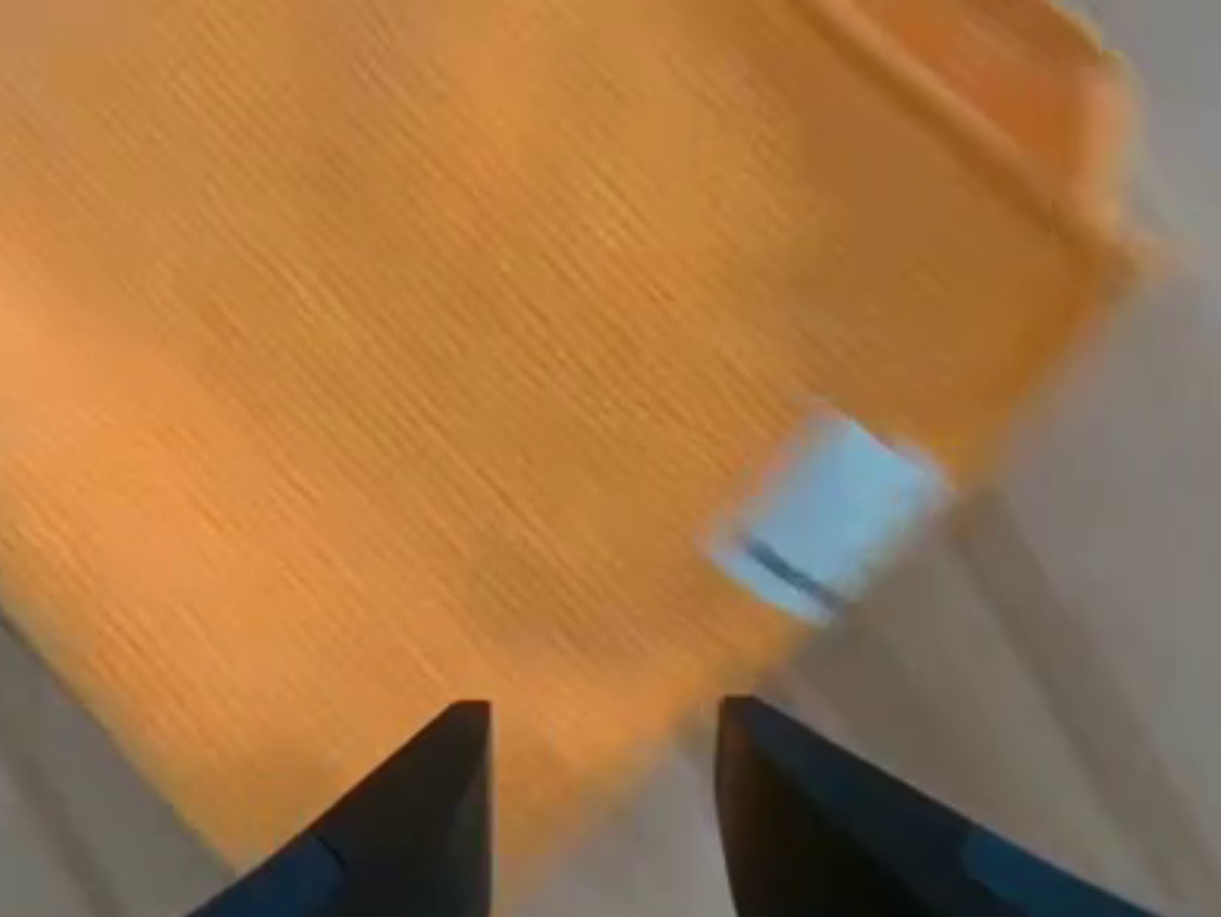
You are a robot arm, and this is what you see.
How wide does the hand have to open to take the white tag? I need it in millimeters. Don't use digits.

twenty-seven millimetres

